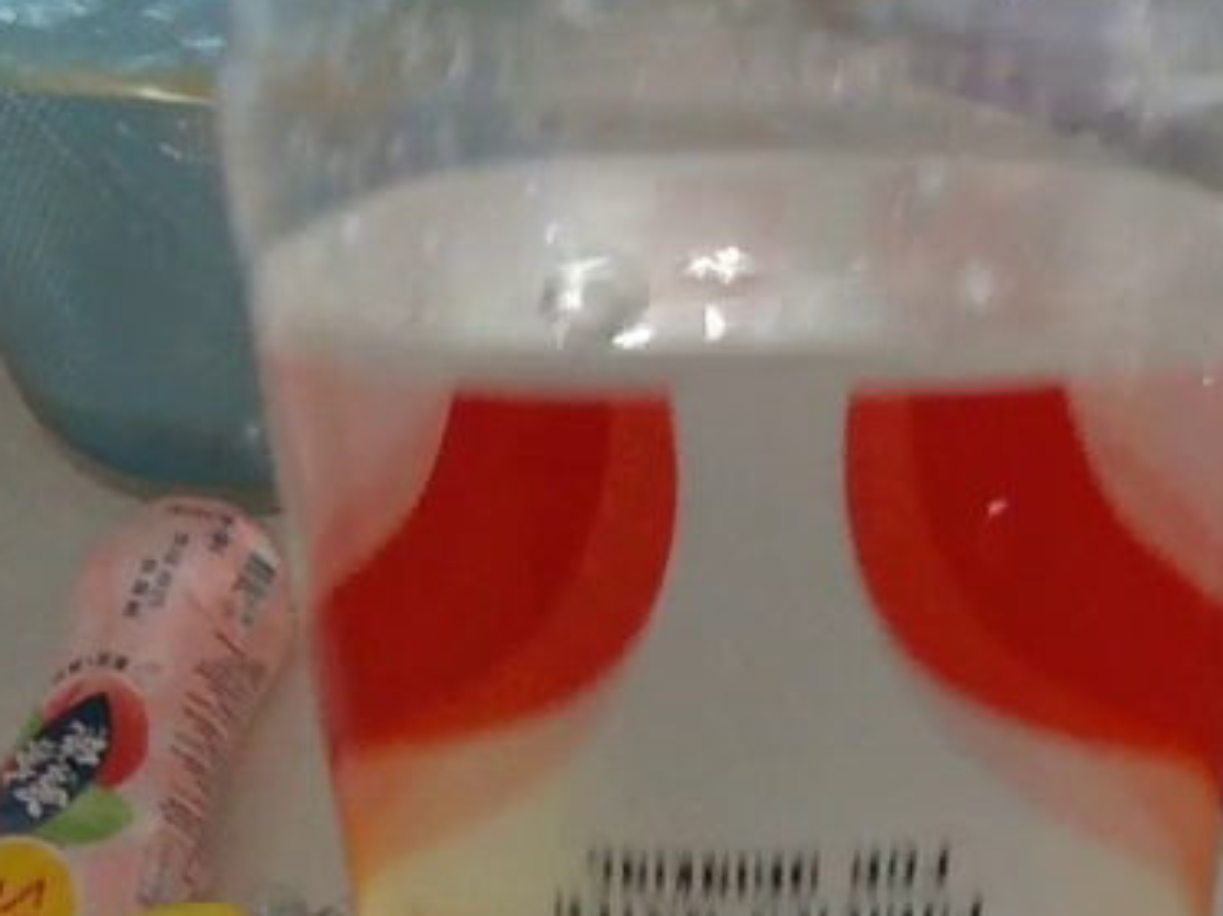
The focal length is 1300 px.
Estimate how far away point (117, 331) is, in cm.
41.3
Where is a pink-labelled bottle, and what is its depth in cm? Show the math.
Pixel: (93, 818)
Edge pixels: (31, 719), (221, 785)
Apparent size = √((221 - 31)² + (785 - 719)²) = 201 px
Physical size ≈ 5.7 cm
Depth = focal length · physical size / apparent size = 1300 · 5.7 / 201 = 36.9 cm
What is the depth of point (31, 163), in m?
0.359
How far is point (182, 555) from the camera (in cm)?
41.6
